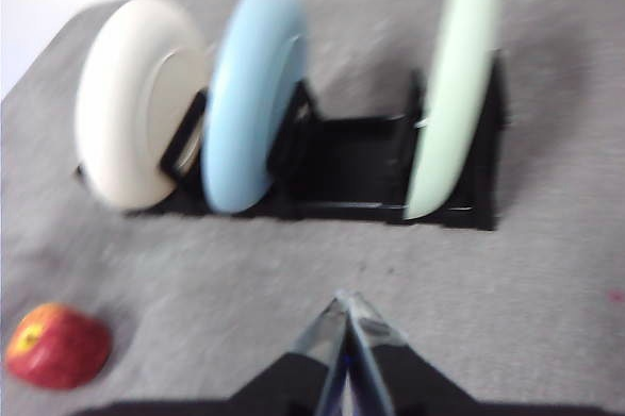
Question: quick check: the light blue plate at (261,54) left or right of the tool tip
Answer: left

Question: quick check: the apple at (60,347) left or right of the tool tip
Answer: left

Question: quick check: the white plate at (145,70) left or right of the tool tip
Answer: left

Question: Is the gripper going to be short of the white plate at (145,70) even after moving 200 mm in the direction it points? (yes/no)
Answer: Yes.

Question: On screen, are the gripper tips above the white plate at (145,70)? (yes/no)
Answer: No.

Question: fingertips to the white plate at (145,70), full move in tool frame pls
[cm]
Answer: left 16.4; up 4.1; forward 29.1

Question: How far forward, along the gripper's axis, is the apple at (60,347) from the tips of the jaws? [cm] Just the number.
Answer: 21.1

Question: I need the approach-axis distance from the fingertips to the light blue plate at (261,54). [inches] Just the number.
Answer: 8.8

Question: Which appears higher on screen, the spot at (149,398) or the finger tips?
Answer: The finger tips.

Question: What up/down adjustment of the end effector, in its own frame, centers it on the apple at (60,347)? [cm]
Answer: down 16.9

